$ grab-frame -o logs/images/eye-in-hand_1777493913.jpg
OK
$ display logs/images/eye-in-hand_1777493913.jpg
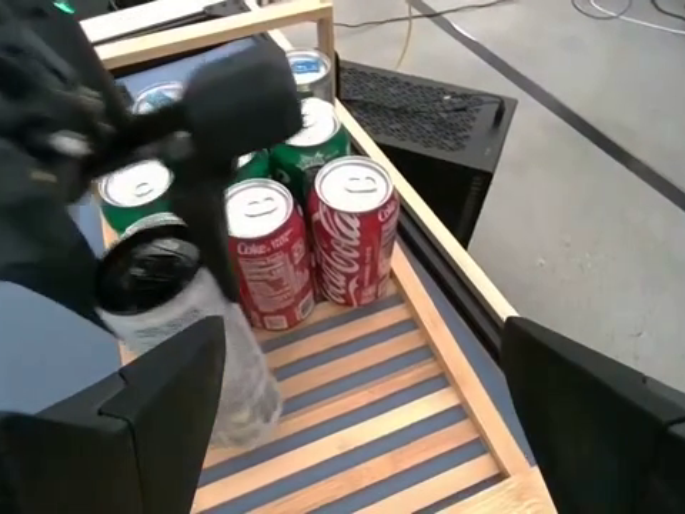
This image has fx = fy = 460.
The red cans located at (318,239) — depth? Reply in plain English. I'd say 0.34 metres.
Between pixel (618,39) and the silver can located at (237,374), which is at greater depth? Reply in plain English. Pixel (618,39), I'd say.
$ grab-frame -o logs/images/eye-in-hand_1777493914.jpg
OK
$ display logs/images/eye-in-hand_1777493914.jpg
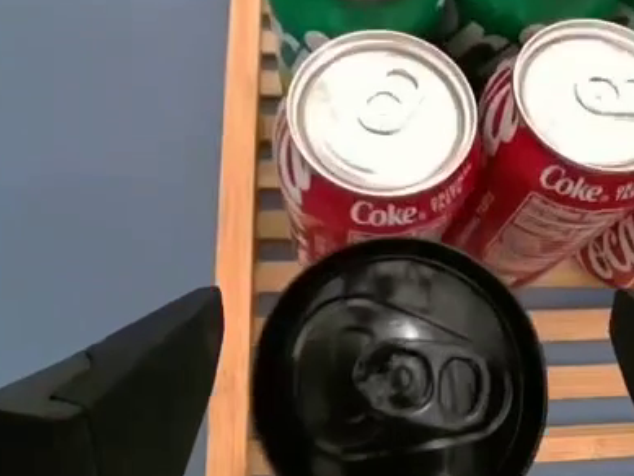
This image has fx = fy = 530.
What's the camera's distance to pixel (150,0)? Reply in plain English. About 0.32 metres from the camera.
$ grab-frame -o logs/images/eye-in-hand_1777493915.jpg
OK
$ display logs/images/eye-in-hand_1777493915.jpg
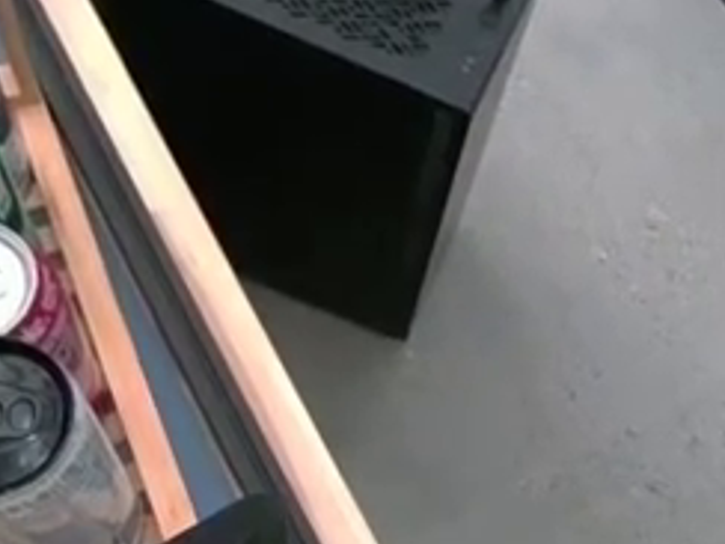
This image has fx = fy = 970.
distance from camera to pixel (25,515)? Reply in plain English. The camera is 0.33 metres from pixel (25,515).
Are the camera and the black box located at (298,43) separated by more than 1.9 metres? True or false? False.
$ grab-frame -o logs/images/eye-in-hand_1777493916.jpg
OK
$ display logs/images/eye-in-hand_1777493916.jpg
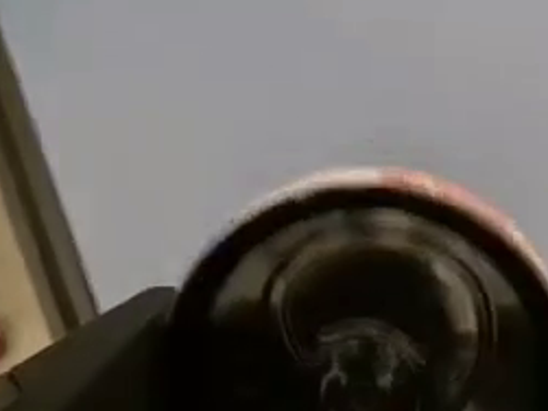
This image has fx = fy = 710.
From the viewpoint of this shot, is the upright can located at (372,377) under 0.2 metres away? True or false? True.
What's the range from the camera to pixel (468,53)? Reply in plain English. The camera is 0.23 metres from pixel (468,53).
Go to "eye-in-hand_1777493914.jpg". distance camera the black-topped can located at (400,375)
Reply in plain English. Depth: 0.10 metres.
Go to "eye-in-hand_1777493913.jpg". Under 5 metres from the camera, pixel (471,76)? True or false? True.
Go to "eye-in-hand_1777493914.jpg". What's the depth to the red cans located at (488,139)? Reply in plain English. I'd estimate 0.16 metres.
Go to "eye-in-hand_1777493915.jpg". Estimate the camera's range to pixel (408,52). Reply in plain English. About 0.95 metres.
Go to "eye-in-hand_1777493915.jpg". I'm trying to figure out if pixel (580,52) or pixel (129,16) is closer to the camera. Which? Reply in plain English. Pretty sure it's pixel (129,16).
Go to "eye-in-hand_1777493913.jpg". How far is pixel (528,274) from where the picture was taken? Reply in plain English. Approximately 1.40 metres.
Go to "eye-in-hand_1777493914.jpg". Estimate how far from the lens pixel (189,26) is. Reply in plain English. Depth: 0.31 metres.
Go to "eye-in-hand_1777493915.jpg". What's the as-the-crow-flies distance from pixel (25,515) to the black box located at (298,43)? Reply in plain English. About 0.69 metres, straight-line.
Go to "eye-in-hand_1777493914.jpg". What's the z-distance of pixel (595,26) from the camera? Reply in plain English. About 0.16 metres.
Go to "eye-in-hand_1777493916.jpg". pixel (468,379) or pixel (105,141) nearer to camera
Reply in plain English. Pixel (468,379), by the look of it.
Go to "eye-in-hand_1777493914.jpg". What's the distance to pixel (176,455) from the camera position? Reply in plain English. The depth is 0.09 metres.
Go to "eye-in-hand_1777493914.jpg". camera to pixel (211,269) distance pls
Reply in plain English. Around 0.27 metres.
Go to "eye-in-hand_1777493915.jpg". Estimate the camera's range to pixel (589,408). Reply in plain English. That's 1.39 metres.
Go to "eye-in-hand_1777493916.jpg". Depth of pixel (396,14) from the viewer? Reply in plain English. Pixel (396,14) sits about 0.24 metres away.
